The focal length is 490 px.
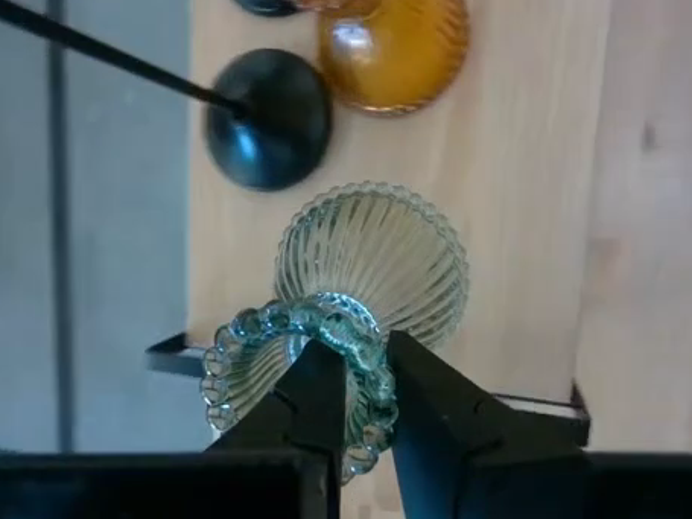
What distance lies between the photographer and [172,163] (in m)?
1.383

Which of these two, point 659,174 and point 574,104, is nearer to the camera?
point 574,104

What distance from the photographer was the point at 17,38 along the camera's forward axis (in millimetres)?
1511

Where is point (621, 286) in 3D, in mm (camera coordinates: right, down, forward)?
(186, 19, 343)

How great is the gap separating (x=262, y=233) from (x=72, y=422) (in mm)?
1708

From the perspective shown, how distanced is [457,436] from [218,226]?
216 mm

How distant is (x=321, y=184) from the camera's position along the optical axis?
0.242 meters

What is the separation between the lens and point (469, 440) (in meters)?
0.062

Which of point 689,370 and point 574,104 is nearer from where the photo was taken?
point 574,104

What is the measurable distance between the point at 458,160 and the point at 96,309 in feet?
5.113

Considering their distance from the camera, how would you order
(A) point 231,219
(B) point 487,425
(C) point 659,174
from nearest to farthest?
(B) point 487,425
(A) point 231,219
(C) point 659,174

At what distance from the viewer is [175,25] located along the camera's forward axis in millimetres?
1345

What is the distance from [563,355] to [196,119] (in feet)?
0.694

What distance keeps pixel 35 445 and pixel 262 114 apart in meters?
1.931

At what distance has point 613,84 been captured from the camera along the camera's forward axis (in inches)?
13.12

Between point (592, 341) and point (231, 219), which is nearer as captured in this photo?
point (231, 219)

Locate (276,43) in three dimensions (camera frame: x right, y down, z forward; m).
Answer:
(-0.035, -0.106, 0.241)

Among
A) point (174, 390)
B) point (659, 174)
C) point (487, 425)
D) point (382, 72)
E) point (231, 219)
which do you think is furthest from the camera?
point (174, 390)

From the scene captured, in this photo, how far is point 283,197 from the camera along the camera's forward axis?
247 millimetres

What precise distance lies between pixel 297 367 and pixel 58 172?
171.6 centimetres

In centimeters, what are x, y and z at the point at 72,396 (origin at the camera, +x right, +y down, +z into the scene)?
(-91.8, 45.9, 158.8)

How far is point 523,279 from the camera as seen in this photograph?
221mm

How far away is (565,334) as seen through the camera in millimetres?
218
